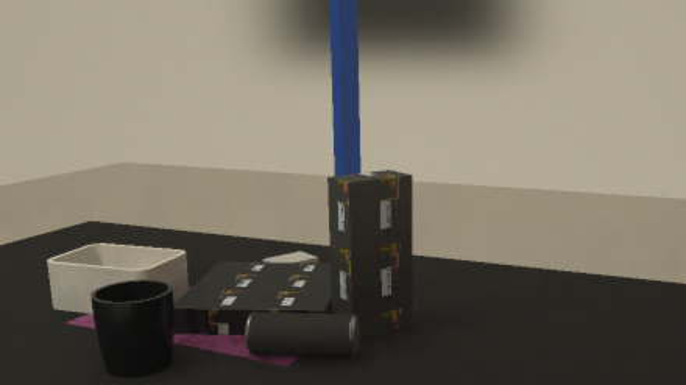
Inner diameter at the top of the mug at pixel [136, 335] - 8.3 centimetres
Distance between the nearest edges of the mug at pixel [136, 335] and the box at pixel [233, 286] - 2.5 centimetres
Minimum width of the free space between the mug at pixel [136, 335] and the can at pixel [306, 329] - 8.5 centimetres
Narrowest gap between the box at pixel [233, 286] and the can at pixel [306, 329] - 3.4 centimetres
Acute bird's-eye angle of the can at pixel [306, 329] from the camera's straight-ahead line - 80 deg
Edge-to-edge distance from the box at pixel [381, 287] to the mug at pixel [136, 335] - 20.6 centimetres
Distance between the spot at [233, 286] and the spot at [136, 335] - 24.8 centimetres
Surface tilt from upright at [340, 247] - 0 deg
